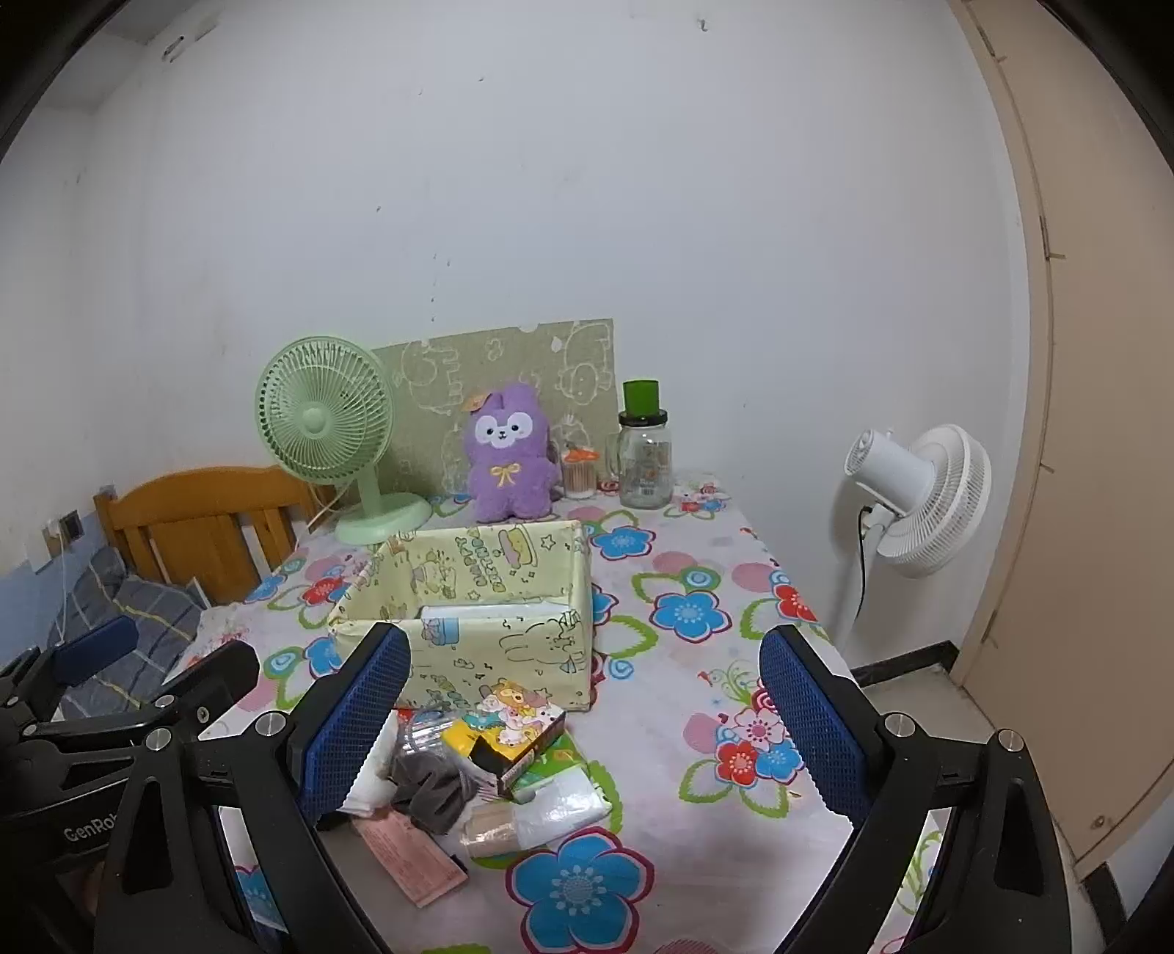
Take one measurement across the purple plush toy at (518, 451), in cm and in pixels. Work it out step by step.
True span ≈ 12.4 cm
Edges: (467, 455), (546, 449)
Span in pixels = √((546 − 467)² + (455 − 449)²) = 79 px
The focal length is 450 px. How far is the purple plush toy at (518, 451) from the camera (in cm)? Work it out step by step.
Distance from the camera = focal length × true span / span in pixels = 450 × 12.4 / 79 = 70.6 cm
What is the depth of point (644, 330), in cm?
71.4
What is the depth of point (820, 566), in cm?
89.2
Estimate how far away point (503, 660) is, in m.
0.301
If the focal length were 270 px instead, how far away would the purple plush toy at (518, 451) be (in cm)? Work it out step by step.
Distance from the camera = focal length × true span / span in pixels = 270 × 12.4 / 79 = 42.4 cm
